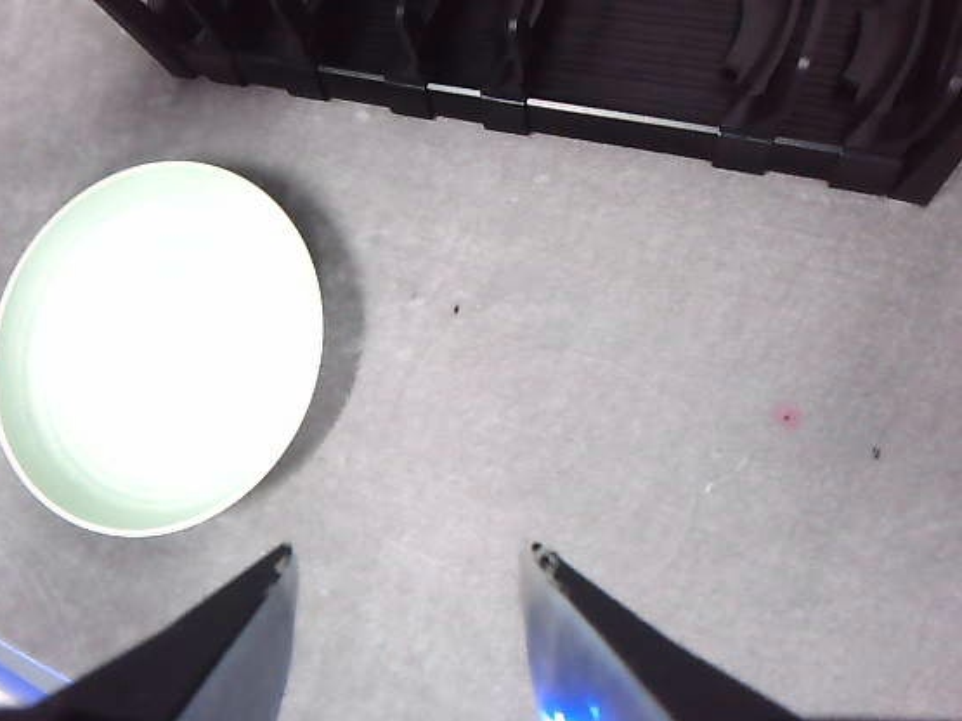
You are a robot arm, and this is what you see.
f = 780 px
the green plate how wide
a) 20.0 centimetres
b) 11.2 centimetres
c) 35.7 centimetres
a
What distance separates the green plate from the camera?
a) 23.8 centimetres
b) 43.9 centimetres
b
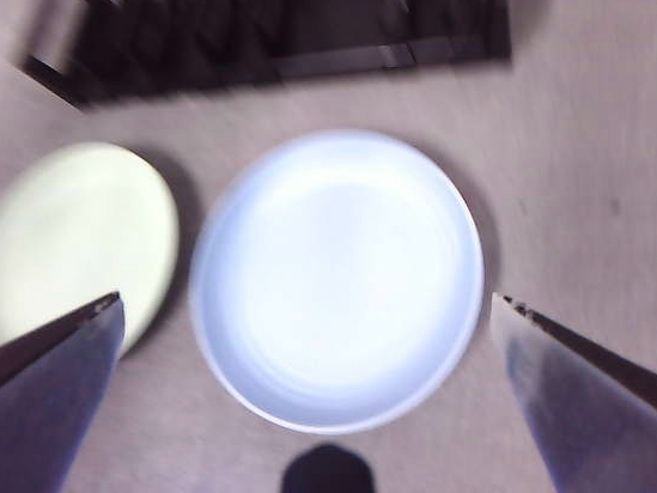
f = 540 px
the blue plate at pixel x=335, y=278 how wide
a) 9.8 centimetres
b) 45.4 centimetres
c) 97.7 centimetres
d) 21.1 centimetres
d
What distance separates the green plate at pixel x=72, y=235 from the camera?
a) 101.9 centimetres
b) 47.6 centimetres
b
